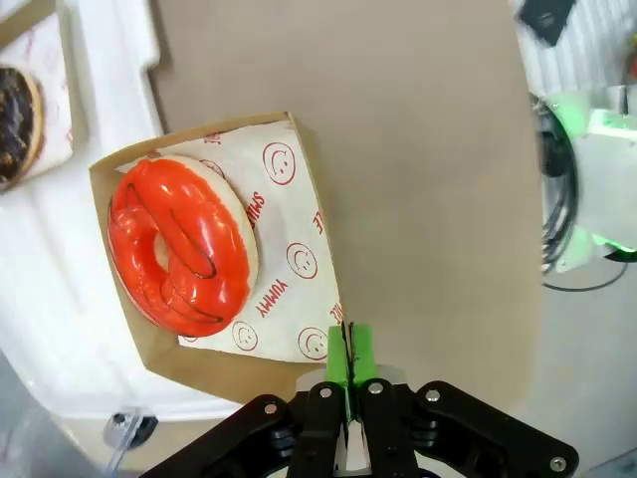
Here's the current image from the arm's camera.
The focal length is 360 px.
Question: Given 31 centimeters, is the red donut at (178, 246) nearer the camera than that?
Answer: yes

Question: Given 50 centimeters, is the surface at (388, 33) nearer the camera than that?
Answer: yes

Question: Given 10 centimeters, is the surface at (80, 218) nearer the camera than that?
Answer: no

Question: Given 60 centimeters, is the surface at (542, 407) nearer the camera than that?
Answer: no

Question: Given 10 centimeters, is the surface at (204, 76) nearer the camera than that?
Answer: no

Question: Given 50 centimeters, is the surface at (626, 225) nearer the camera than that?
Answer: yes

